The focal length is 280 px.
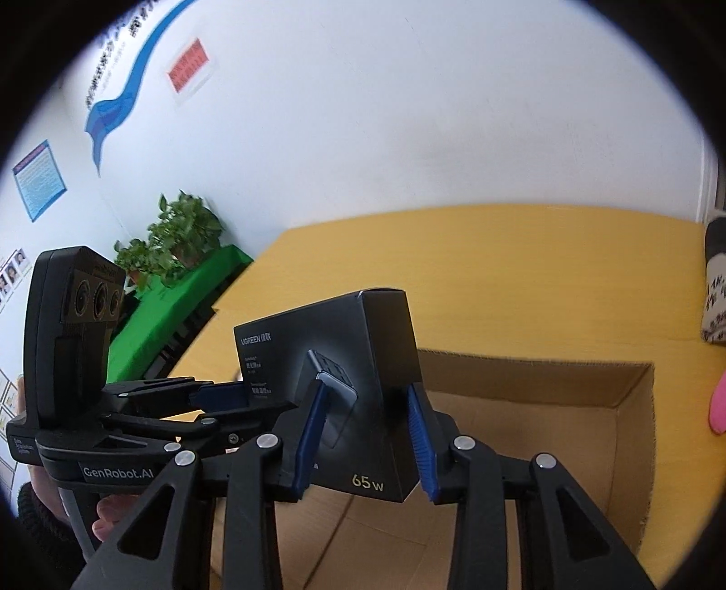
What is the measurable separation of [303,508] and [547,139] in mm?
741

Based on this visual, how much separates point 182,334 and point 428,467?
1243 millimetres

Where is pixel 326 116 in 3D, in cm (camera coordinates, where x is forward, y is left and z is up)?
(57.0, 9.1, 49.0)

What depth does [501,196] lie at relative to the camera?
55.5 centimetres

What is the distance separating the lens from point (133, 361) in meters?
0.776

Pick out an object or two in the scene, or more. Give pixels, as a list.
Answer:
- cardboard box [635, 409]

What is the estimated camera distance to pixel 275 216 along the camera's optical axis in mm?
927

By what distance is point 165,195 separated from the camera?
1.080 meters

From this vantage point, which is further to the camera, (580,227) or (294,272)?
(294,272)

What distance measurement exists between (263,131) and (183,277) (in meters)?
0.820

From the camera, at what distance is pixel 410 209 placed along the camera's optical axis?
27.41 inches

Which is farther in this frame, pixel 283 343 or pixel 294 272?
pixel 294 272

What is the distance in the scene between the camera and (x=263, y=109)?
0.601 m

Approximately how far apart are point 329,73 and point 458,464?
0.728 metres

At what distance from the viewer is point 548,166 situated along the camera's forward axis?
44.3 centimetres

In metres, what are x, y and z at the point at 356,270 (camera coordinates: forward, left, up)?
(0.582, 0.014, 0.088)

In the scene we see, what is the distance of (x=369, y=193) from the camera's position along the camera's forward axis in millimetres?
712

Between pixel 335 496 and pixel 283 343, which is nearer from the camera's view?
pixel 283 343
